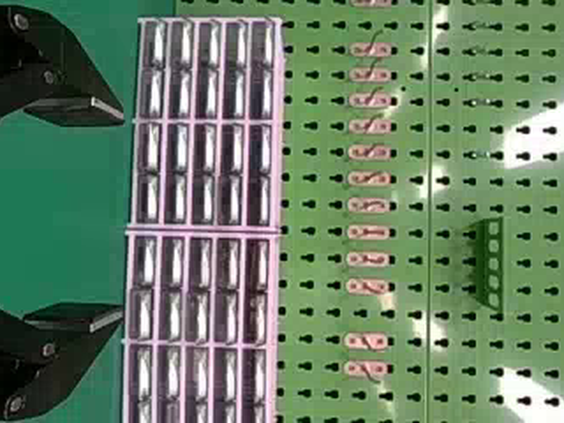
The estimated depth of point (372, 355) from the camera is 69.1 centimeters.
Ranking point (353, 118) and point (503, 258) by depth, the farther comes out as point (353, 118).
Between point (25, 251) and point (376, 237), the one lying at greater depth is point (376, 237).
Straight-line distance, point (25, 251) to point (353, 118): 56.4 centimeters.
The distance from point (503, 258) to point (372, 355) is 28.2 centimeters.
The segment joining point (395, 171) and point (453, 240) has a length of 16.6 centimeters.
